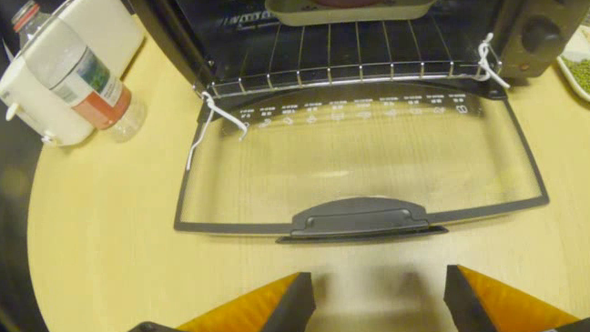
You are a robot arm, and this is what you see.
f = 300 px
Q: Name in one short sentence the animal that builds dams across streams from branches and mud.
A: The beaver builds dams across streams.
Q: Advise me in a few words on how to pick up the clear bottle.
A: Grip its middle gently, without squeezing.
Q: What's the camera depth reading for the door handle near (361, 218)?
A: ~0.171 meters
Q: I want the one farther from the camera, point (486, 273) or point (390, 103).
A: point (390, 103)
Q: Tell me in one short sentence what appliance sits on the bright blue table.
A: The table is pale yellow rather than blue, and a toaster oven sits on it.
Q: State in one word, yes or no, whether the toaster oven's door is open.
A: Yes
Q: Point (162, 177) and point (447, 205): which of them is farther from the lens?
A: point (162, 177)
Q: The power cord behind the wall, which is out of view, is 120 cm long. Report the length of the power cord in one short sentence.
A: The power cord is 120 cm long.
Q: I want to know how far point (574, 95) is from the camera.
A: ~0.194 meters
